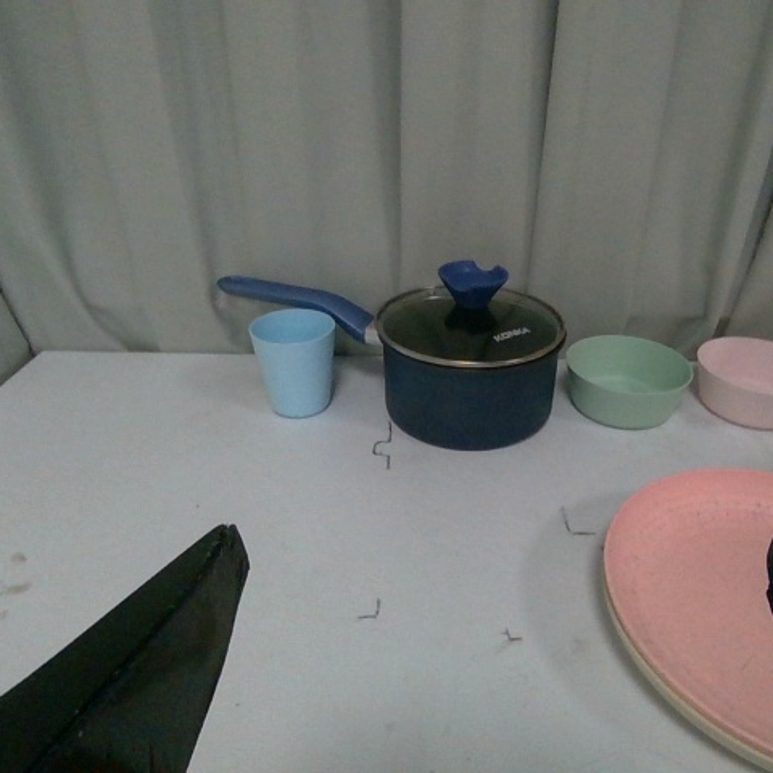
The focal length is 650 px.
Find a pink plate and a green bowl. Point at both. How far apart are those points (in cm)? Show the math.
Pink plate: at (686, 543), depth ≈ 44.8 cm
Green bowl: at (640, 371), depth ≈ 65.9 cm
Gap across the image ≈ 13.3 cm
Depth gap = 65.9 - 44.8 = 21.1 cm
Distance = √(gap across the image² + depth gap²) = √(13.3² + 21.1²) = 24.9 cm
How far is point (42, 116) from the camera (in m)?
0.553
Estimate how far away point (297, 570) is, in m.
0.438
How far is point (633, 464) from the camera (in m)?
0.550
